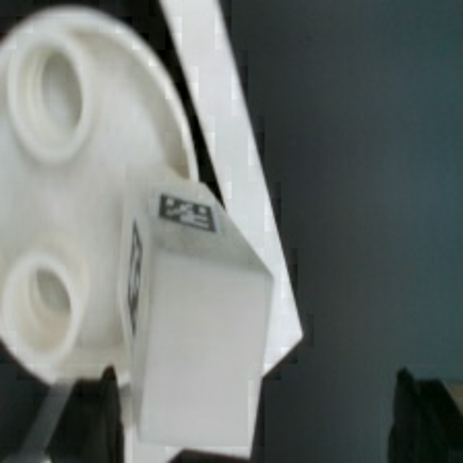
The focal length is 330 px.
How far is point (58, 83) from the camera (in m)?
0.15
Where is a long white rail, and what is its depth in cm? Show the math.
Position in the image: (232, 145)
Endpoints: (220, 185), (263, 173)
Span in the image = √((263 − 220)² + (185 − 173)²) = 45 px
Actual span ≈ 2.1 cm
Depth = focal length × actual span / span in the image = 330 × 2.1 / 45 = 15.4 cm
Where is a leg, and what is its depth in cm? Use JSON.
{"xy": [197, 342], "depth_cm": 9.2}
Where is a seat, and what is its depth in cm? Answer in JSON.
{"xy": [63, 197], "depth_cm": 15.9}
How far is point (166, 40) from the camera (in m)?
0.16
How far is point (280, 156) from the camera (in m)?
0.18
